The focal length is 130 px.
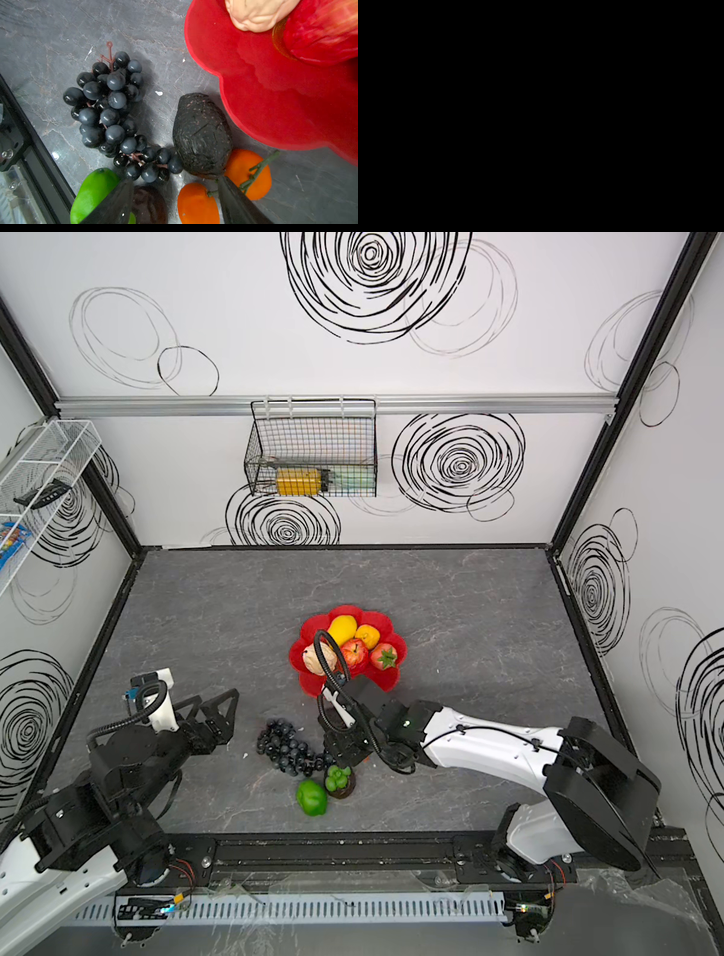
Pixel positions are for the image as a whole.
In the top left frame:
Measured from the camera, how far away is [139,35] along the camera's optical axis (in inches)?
7.65

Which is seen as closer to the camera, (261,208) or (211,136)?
(211,136)

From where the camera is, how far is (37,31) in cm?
25.2

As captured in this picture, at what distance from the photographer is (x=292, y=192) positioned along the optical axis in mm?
128

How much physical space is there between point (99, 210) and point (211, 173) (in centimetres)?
8.1

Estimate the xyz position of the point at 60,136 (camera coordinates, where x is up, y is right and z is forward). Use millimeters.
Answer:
(-39, -188, 206)

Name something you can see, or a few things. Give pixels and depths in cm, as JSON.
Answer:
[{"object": "avocado", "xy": [201, 134], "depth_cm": 10.3}]

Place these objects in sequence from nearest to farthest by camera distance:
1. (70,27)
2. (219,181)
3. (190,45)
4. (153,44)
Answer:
(219,181) → (190,45) → (153,44) → (70,27)

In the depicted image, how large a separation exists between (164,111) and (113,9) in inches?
7.51

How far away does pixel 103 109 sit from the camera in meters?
0.14

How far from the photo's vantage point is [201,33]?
0.413 feet

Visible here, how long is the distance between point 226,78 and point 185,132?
0.188 ft

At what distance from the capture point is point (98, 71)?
151 mm

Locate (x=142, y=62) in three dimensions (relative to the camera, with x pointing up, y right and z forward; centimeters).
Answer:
(6.9, -4.9, 18.8)

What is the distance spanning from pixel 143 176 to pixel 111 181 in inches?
1.74

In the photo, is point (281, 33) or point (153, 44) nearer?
point (281, 33)

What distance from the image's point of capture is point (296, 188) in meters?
0.13

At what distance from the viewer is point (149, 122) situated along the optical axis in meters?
0.17
